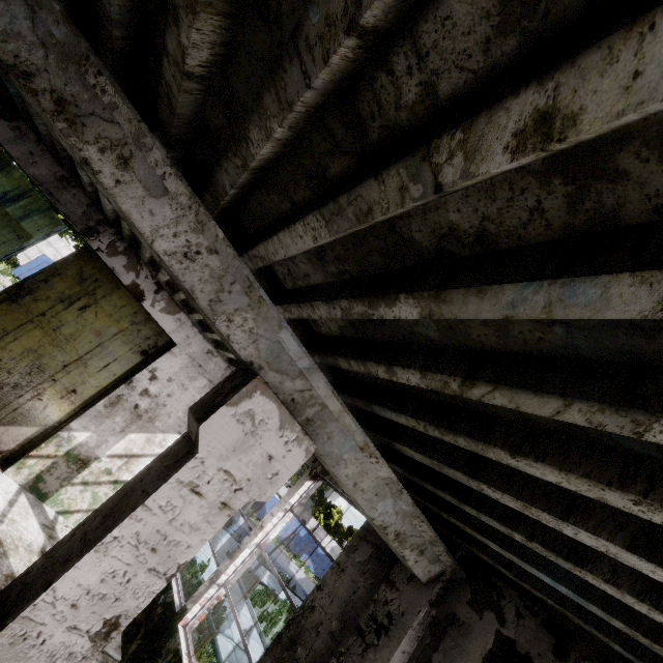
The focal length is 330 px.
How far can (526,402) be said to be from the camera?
1448 millimetres

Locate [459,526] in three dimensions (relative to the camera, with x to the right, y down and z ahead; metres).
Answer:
(1.28, 1.96, 3.32)

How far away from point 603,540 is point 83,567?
2.90 meters

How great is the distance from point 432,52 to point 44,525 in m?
8.97

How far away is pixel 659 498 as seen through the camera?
4.24 feet

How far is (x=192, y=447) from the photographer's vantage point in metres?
2.42

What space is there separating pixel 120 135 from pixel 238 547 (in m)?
6.48

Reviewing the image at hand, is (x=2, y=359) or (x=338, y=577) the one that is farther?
(x=2, y=359)

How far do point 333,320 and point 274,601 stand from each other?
17654mm

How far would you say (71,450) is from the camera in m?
6.93

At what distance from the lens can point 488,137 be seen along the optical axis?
887 millimetres

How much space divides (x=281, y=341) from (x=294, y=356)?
6.6 inches

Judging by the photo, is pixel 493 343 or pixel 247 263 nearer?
pixel 493 343

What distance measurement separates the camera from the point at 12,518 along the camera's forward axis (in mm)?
5734

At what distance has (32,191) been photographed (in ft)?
24.9

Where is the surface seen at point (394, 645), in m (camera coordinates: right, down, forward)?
(0.64, 3.21, 3.38)

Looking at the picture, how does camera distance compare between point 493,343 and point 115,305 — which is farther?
point 115,305

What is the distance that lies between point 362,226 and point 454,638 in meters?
4.19

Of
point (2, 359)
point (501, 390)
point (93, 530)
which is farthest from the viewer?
point (2, 359)

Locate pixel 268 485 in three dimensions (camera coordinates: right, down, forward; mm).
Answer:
(-483, 1186, 2555)

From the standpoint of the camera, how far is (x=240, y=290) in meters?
2.42

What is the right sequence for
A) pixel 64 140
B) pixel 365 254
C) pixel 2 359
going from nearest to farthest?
pixel 365 254 → pixel 64 140 → pixel 2 359

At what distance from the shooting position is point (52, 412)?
697cm
